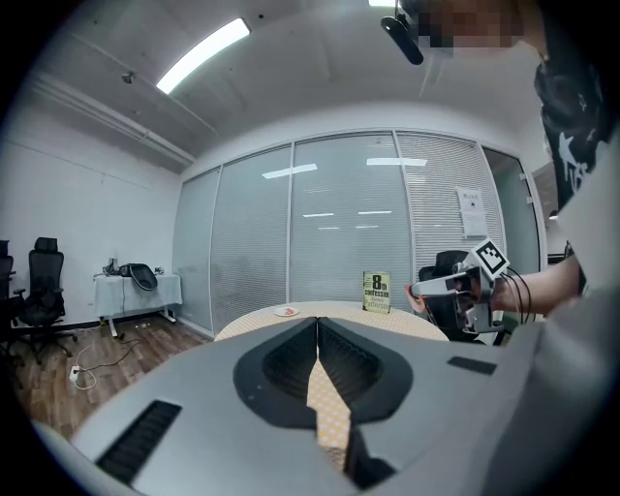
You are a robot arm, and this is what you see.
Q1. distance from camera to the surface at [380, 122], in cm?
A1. About 122.8 cm from the camera.

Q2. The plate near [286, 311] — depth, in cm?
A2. Around 86.9 cm.

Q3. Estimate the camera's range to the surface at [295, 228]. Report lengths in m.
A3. Looks like 1.382 m.

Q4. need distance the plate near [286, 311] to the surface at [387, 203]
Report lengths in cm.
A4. They're about 117.9 cm apart.

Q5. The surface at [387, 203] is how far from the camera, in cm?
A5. Estimated at 117.9 cm.

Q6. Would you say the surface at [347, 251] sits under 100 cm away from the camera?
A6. No

